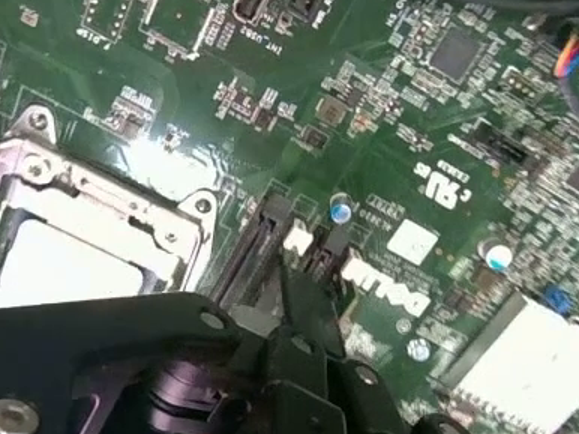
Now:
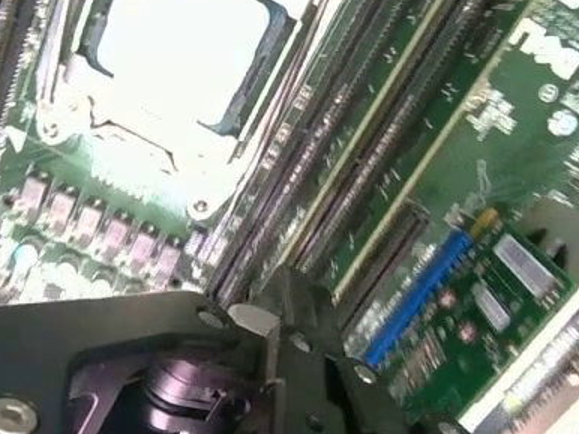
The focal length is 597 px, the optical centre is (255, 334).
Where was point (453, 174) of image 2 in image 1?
hidden
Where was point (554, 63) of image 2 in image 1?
[405, 305]
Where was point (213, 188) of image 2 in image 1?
hidden
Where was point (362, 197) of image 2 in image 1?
hidden
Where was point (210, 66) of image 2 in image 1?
hidden
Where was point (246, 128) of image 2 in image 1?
hidden
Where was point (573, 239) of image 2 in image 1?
out of view
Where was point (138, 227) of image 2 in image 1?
hidden
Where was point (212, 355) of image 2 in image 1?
on the gripper
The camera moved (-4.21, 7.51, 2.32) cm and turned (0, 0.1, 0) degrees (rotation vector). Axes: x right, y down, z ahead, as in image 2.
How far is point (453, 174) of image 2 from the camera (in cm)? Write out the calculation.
Match in image 1: hidden, so can't triangulate
Estimated depth ≈ 20.4 cm
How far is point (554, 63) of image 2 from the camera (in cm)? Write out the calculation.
Match in image 1: (405, 305)
Lens distortion: small
Corrected for the turn = (405, 305) rotated by (0, -0.1, 0) degrees = (404, 305)
Disparity in y = 305 - 63 = 242 px
Pixels from centre = 305 - 334 = -29 px
Depth = (focal length × move down - pixels from centre × move ahead) / disparity = (597 × 7.51 - (-29) × 2.32) / 242 = (4483.47 - (-67.28)) / 242 = 4550.75 / 242 = 18.8 cm
